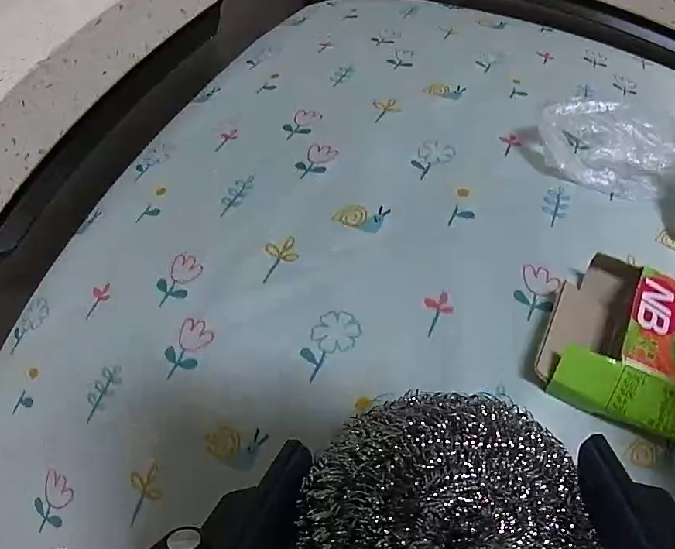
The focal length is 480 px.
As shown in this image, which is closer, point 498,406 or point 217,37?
point 498,406

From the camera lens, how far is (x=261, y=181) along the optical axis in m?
0.206

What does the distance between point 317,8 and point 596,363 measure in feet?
0.998

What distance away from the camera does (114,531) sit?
0.422 feet

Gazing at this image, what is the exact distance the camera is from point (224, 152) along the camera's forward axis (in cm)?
22.2

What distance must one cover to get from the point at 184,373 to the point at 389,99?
16.3 cm

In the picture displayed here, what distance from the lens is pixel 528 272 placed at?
6.53 inches

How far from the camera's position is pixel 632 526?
6.7cm

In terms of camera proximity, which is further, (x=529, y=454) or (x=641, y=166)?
(x=641, y=166)

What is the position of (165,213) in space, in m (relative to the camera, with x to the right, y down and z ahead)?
(-0.078, -0.028, 0.203)

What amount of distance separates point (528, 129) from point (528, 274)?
3.46 inches

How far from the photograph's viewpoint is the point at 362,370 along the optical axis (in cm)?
15.2

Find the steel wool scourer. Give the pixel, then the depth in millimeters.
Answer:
[446,547], 89 millimeters

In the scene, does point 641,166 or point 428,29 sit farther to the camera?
point 428,29

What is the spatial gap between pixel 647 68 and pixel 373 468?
0.303 metres

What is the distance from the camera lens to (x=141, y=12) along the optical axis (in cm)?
20.0

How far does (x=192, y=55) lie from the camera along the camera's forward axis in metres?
0.248

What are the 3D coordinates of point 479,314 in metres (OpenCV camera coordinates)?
(0.049, 0.014, 0.158)
